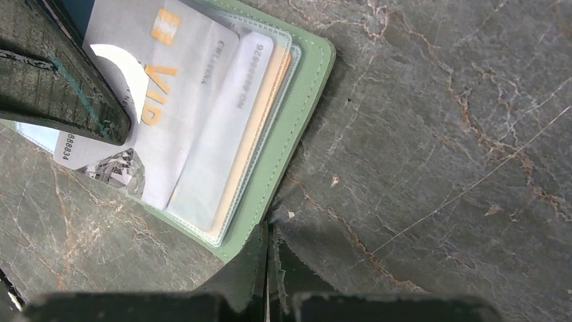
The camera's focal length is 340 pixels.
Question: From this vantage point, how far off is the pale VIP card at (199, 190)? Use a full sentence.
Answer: The photo places the pale VIP card at (199, 190) at a depth of 6.0 inches.

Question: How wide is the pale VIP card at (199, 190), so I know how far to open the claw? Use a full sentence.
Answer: The physical width of the pale VIP card at (199, 190) comes out to 0.6 inches.

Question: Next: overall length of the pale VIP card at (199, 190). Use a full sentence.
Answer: The actual length of the pale VIP card at (199, 190) is close to 3.4 inches.

